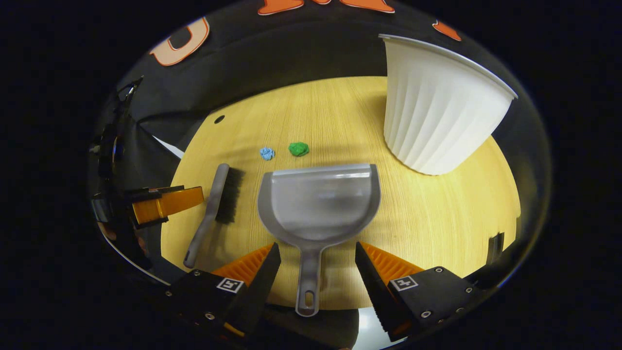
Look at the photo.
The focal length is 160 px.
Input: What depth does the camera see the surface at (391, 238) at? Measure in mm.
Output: about 207 mm
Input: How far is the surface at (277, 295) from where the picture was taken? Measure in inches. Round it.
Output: about 8 in
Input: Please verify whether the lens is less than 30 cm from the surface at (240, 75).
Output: no
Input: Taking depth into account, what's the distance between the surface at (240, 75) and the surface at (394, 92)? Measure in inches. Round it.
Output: about 20 in
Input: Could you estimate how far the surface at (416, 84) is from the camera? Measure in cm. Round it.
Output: about 12 cm
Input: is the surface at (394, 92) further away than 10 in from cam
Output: no
